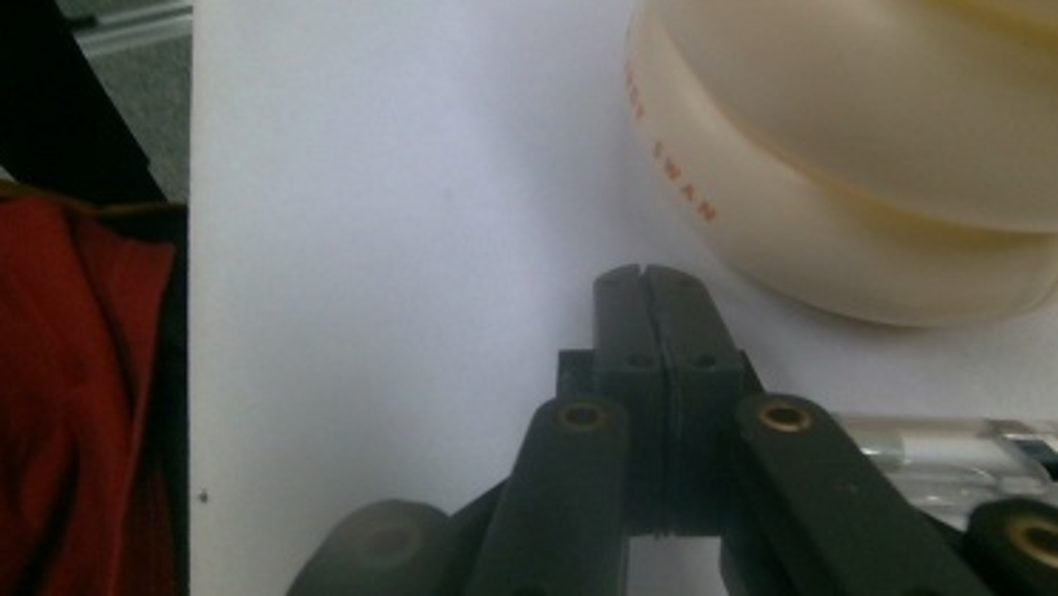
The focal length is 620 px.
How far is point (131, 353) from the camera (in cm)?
19.9
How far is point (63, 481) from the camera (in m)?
0.172
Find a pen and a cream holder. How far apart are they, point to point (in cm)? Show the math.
Pen: pixel (960, 464), depth ~ 8.5 cm
Cream holder: pixel (872, 262), depth ~ 9.3 cm
Difference across the image ~ 3.0 cm
Depth difference = 9.3 - 8.5 = 0.8 cm
Straight-line distance = sqrt(difference across the image**2 + depth difference**2) = sqrt(3.0**2 + 0.8**2) = 3.1 cm
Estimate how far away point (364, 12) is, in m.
0.156
